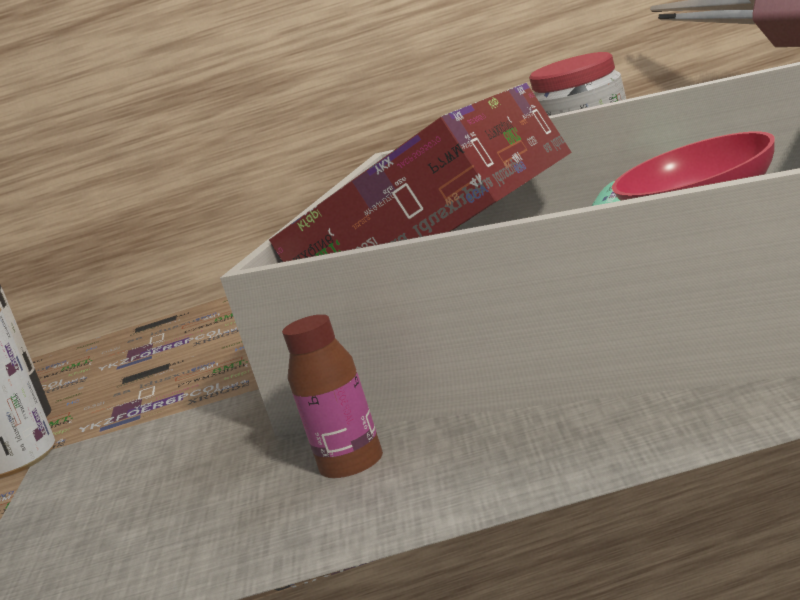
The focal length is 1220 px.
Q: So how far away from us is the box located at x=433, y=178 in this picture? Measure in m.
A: ~0.804 m
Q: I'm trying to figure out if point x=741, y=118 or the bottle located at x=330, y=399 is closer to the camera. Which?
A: The bottle located at x=330, y=399
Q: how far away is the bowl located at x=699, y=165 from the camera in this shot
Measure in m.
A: ~0.830 m
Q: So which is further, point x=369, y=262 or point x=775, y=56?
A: Point x=775, y=56
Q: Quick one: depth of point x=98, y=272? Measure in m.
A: ~1.332 m
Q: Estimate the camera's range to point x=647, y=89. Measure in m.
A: ~1.358 m
